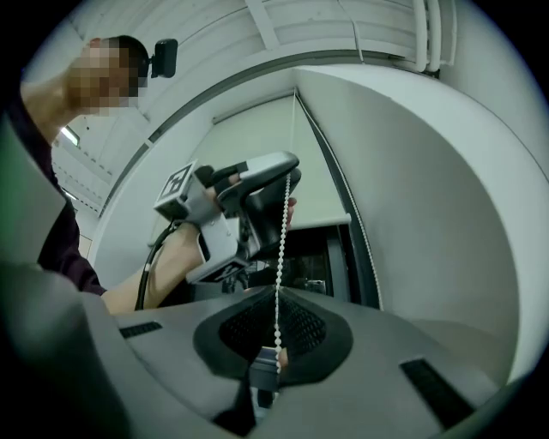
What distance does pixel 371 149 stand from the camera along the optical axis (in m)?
0.169

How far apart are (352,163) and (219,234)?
31.8 cm

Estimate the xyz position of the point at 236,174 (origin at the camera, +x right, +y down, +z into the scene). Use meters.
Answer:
(-0.051, -0.057, 0.156)

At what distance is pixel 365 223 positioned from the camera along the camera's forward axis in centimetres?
25.3

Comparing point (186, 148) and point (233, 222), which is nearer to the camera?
point (233, 222)

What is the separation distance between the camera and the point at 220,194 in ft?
0.512

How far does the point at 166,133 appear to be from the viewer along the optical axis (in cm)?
54.4

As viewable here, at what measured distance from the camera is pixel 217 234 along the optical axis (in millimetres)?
141

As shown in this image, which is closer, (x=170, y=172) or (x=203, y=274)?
(x=203, y=274)

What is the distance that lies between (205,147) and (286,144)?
59.3 cm

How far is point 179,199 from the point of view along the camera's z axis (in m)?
0.130

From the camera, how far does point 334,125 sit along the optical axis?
0.314 metres

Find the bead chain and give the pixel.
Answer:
(280, 249)

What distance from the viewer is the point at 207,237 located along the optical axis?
0.467 ft

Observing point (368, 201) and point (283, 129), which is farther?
point (283, 129)

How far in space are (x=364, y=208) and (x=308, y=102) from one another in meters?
0.696

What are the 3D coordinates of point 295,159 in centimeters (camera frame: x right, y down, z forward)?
(2.5, -7.7, 15.7)

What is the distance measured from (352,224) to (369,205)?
56 mm
